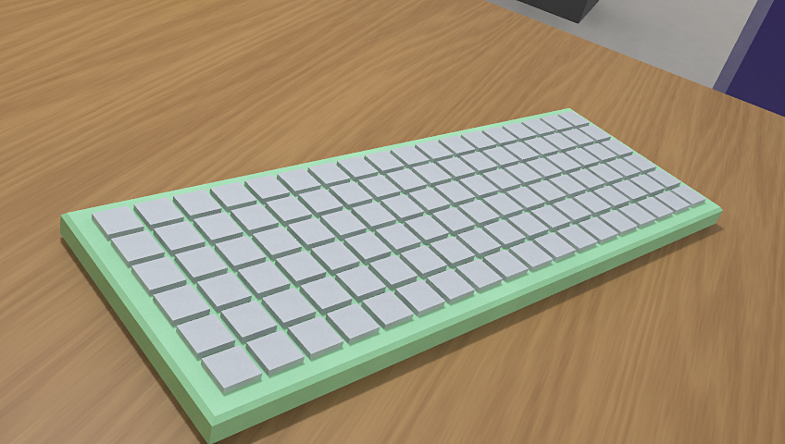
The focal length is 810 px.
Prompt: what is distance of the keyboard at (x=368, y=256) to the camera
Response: 0.369 meters.

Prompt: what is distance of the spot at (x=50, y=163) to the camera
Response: 0.397 meters.

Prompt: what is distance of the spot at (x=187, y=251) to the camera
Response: 0.346 meters.

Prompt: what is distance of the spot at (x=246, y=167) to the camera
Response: 0.435 meters.

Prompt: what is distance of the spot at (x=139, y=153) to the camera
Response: 0.422 meters.

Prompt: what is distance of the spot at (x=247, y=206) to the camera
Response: 0.378 meters.

